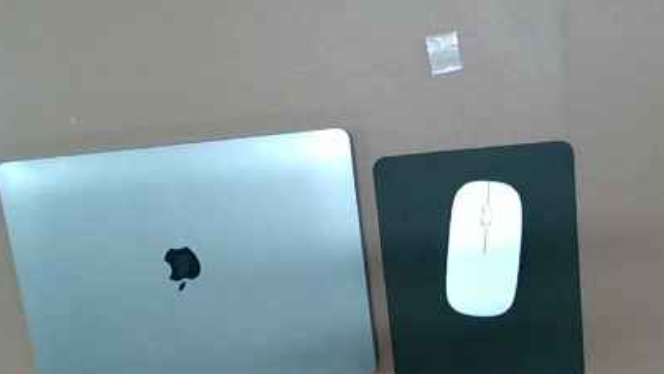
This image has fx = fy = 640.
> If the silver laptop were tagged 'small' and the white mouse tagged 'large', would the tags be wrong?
Yes.
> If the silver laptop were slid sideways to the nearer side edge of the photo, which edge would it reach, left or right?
Left.
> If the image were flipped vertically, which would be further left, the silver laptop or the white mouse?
The silver laptop.
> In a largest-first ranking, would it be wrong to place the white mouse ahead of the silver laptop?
Yes.
